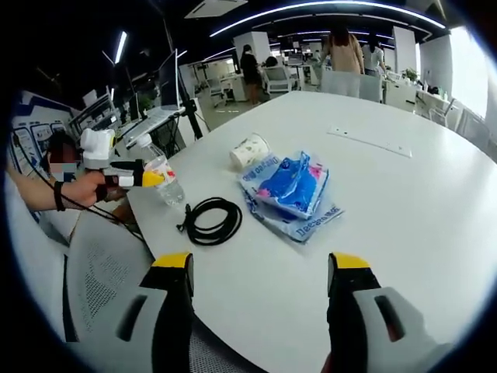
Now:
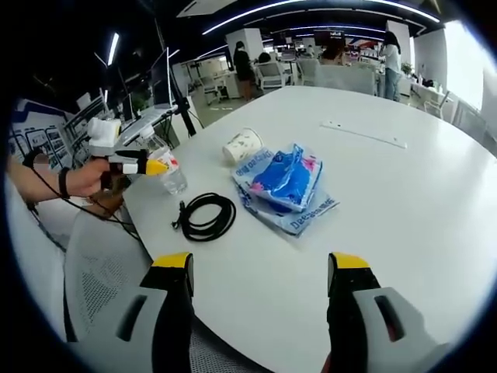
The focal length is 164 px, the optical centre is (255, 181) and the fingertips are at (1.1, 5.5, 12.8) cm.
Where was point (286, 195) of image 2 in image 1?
[293, 202]
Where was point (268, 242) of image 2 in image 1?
[273, 247]
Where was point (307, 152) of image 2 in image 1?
[314, 160]
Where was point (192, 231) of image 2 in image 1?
[198, 235]
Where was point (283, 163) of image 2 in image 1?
[289, 170]
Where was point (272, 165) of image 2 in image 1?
[278, 172]
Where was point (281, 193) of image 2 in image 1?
[288, 201]
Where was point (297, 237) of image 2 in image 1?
[302, 244]
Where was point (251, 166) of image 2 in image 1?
[258, 172]
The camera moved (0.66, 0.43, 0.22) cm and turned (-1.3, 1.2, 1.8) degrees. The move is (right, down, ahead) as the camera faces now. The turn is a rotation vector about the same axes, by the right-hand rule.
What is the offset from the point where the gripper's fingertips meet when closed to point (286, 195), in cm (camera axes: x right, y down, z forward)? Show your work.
In image 1: (293, 202)
Lens distortion: small
Without the rotation = (293, 202) rotated by (1.3, -1.2, -1.8) degrees = (290, 197)
Shift in x = 290 - 286 = 4 px, too small to triangulate
Estimated depth: about 26.2 cm
Right of the camera = (x - centre x) * depth / focal length = (286 - 255) * 26.2 / 164 = 5.0 cm
Down from the camera = (y - centre y) * depth / focal length = (195 - 181) * 26.2 / 164 = 2.2 cm
Offset = (right, down, depth) - fingertips = (5.0, 2.2, 26.2) - (1.1, 5.5, 12.8) = (3.9, -3.3, 13.4) cm
Is that point where the fingertips would close? no
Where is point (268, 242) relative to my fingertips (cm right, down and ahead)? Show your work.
In image 1: (273, 247)
Lens distortion: small
Without the rotation = (273, 247) rotated by (1.3, -1.2, -1.8) degrees = (271, 242)
Shift in x = 271 - 268 = 3 px, too small to triangulate
Estimated depth: about 23.7 cm
Right of the camera: about 1.9 cm
Down from the camera: about 9.2 cm
Offset = (right, down, depth) - fingertips = (1.9, 9.2, 23.7) - (1.1, 5.5, 12.8) = (0.8, 3.7, 10.9) cm
Is that point where the fingertips would close? no
